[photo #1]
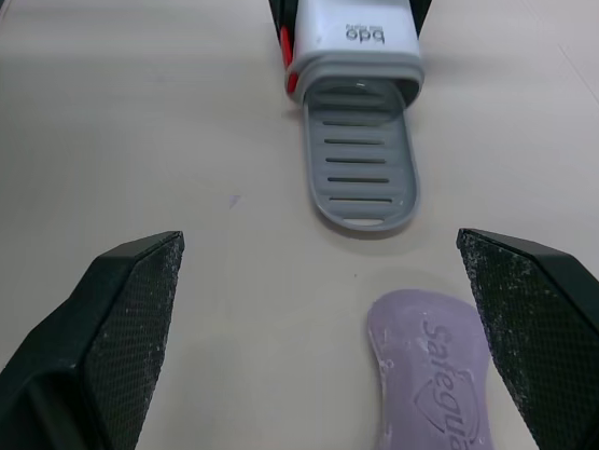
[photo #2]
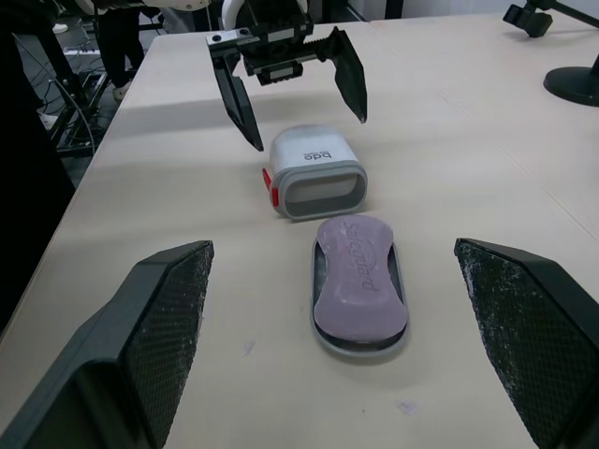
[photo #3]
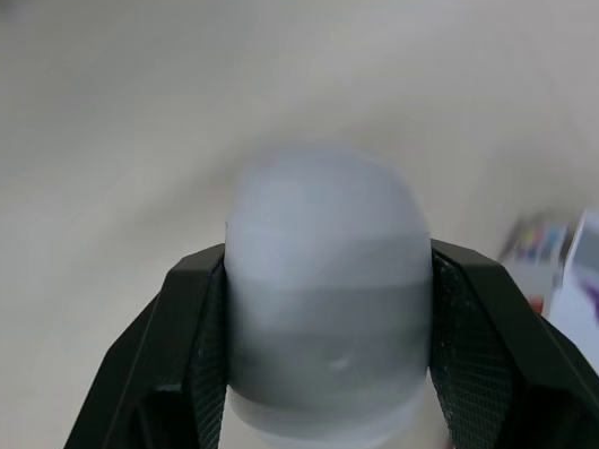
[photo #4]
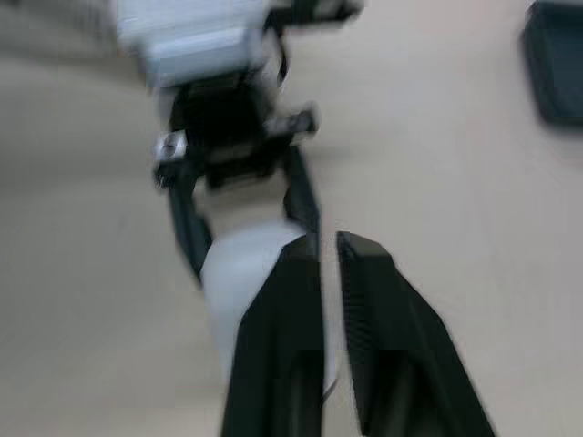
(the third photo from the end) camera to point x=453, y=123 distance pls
15.4 inches from the camera.
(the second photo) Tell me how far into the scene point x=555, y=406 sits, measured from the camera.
Looks like 2.5 inches.
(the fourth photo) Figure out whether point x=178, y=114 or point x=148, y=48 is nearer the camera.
Point x=148, y=48 is in front.
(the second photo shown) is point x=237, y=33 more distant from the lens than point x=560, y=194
No.
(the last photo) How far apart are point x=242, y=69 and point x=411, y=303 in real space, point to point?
The distance is about 4.4 inches.
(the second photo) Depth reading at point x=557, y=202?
Point x=557, y=202 sits about 11.4 inches away.
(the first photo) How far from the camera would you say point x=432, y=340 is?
6.5 inches.
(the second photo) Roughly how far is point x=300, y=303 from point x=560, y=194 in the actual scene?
Just about 9.2 inches.
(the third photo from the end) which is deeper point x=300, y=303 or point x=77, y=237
point x=77, y=237
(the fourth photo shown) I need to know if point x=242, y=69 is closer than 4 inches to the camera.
No.
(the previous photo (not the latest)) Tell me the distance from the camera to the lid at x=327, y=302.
The camera is 3.0 inches from the lid at x=327, y=302.
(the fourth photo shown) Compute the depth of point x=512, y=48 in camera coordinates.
Estimated at 12.7 inches.
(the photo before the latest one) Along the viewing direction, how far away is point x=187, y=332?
Somewhere near 2.5 inches.
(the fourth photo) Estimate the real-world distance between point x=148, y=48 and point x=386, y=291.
Roughly 4.5 inches.
